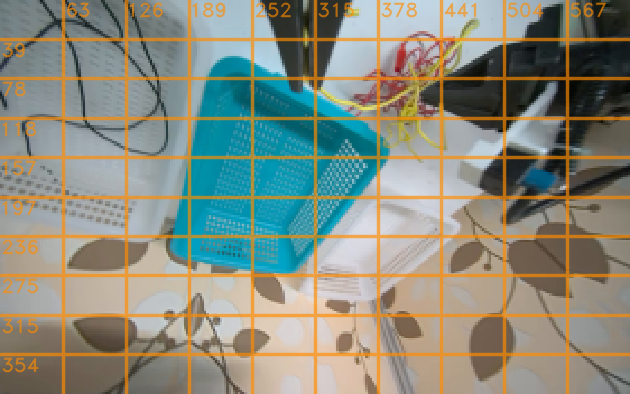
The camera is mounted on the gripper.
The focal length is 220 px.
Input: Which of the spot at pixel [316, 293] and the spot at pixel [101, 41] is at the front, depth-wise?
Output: the spot at pixel [101, 41]
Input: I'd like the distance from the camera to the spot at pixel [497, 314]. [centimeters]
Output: 54.0 cm
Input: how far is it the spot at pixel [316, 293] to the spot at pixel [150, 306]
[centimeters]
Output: 37.2 cm
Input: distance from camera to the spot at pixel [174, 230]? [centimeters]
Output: 36.7 cm
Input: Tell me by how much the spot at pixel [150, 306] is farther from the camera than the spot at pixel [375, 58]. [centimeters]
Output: 5.8 cm
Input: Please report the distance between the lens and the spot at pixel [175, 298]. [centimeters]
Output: 43.3 cm
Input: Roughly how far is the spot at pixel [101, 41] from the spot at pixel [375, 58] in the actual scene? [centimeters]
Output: 37.1 cm
